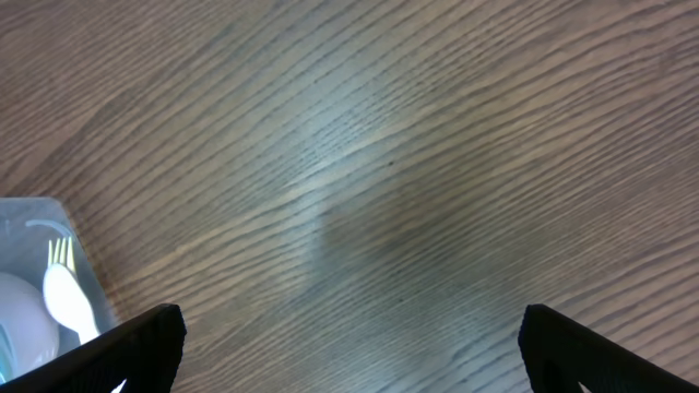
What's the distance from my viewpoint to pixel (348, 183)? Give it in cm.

25.1 cm.

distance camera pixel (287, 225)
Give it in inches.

10.1 in.

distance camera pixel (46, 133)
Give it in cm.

26.4 cm.

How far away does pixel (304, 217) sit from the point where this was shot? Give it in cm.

25.5 cm.

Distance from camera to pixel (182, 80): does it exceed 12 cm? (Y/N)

Y.

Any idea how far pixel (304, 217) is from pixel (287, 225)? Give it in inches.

0.5 in.

